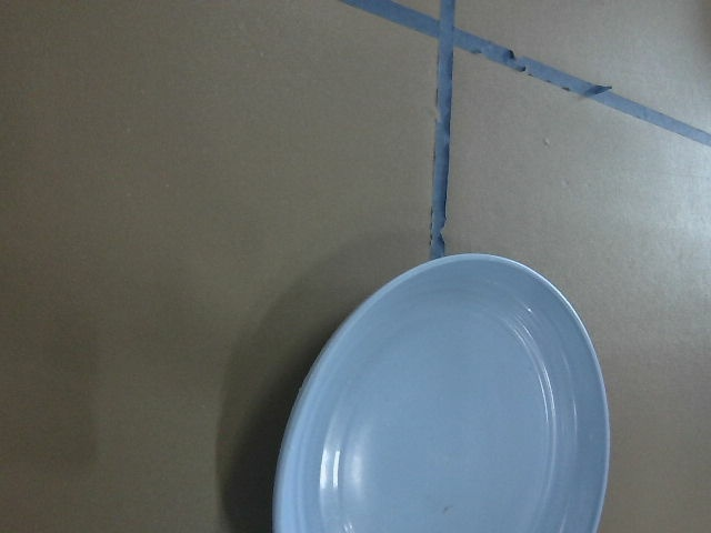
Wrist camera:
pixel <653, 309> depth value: 367 mm
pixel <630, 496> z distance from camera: 350 mm
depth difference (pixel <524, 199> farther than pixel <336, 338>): 99 mm
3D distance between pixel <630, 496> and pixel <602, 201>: 201 mm
